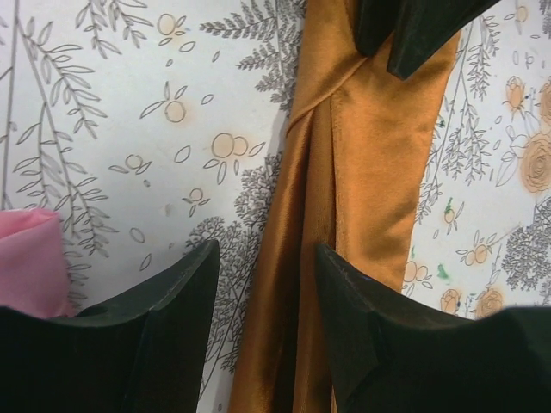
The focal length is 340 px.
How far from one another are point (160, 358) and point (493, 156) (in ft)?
0.75

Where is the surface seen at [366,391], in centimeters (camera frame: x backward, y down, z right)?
(-7.3, 4.0, 2.1)

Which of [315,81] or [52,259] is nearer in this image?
[52,259]

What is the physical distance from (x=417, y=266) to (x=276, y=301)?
0.322 ft

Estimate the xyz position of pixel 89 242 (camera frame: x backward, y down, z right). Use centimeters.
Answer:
(-13.3, 1.3, -7.1)

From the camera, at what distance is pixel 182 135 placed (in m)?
0.14

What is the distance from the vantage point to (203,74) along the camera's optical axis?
141mm

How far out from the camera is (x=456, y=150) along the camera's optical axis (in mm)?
200

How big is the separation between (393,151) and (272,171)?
0.199ft

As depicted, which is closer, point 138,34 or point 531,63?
point 138,34

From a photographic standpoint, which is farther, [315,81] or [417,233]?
[417,233]

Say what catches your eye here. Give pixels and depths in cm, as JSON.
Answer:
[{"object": "napkin", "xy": [379, 173], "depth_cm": 16.5}]

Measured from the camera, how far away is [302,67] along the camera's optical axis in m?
0.15

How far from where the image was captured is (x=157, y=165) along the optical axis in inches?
5.48

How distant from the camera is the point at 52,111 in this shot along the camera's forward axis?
0.12 m

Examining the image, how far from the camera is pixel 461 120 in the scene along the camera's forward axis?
19.9 cm

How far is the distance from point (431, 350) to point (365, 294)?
4.1cm

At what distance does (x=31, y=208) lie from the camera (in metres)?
0.12
